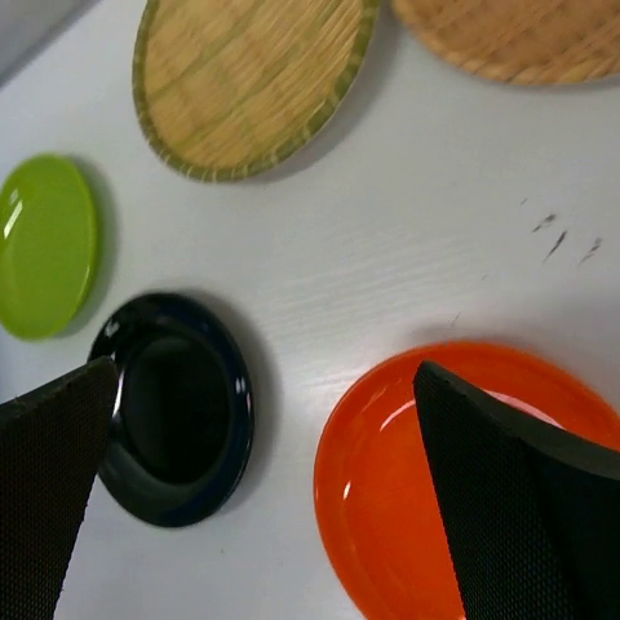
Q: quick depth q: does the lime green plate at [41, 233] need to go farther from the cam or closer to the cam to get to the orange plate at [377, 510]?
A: Closer
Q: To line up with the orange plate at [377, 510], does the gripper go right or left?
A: Right
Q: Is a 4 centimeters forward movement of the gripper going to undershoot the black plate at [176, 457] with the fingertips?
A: Yes
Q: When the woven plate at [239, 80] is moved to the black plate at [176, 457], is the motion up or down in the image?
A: Down
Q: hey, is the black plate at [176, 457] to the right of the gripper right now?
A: No
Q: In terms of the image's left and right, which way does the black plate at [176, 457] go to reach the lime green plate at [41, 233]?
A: Left
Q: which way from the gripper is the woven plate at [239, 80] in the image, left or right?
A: Left
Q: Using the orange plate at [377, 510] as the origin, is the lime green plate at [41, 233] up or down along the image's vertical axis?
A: Up
